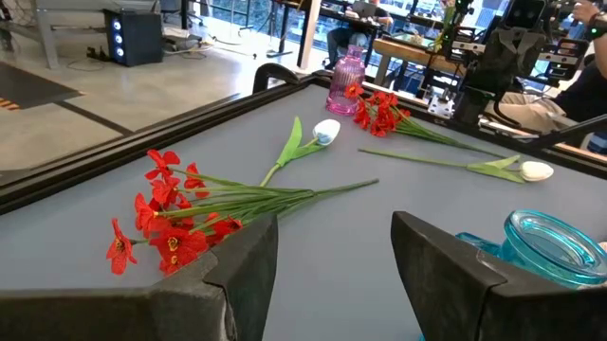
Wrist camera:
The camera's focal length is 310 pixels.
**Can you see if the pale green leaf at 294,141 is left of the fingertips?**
yes

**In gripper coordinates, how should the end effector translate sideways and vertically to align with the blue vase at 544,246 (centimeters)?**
In the gripper's own frame, pointing the fingers straight at the blue vase at 544,246 calls for a shift of 11.0cm to the right and 3.2cm down.

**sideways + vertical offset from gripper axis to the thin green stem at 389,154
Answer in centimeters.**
It's 12.2cm to the right and 8.6cm down in the gripper's frame.

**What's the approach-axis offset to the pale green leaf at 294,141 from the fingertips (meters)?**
0.327m.

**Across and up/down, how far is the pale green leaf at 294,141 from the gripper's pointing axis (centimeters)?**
It's 2.9cm to the left and 5.1cm down.

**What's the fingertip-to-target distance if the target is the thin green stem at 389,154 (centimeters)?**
roughly 40.9cm

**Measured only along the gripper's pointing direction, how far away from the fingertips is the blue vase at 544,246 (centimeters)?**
Close to 3.5cm.

